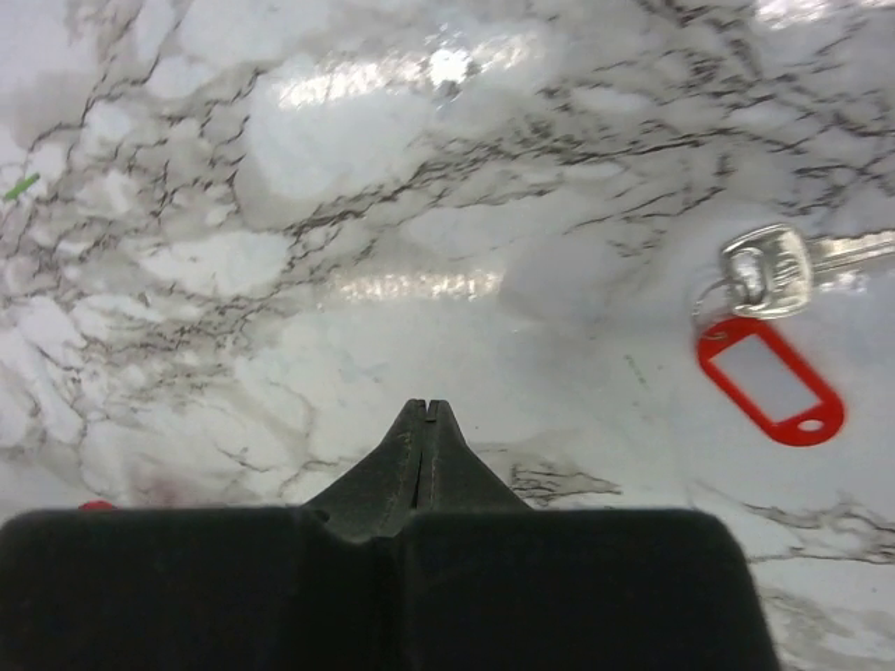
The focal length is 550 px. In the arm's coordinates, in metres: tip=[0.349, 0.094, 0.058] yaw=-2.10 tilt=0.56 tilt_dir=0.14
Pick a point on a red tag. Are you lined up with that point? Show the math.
Red tag: pixel (815, 425)
Going straight down, the gripper lands at: (479, 344)
Gap right in the image ≈ 0.102 m
Gap up in the image ≈ -0.010 m
Image right, in the arm's axes = (cos(yaw), sin(yaw)) = (cos(-2.10), sin(-2.10)) = (-0.505, -0.863)
Image up, in the arm's axes = (-sin(yaw), cos(yaw)) = (0.863, -0.505)
Move = gap right × image right + gap up × image up = 0.102 × (-0.505, -0.863) + (-0.010) × (0.863, -0.505) = (-0.060, -0.083) m
Goal = tip + move = (0.349, 0.094) + (-0.060, -0.083) = (0.289, 0.011) m
Length of the move = √((-0.060)² + (-0.083)²) = 0.102 m
Lined up (within 0.02 m)? 0.102 ≥ 0.02, so no
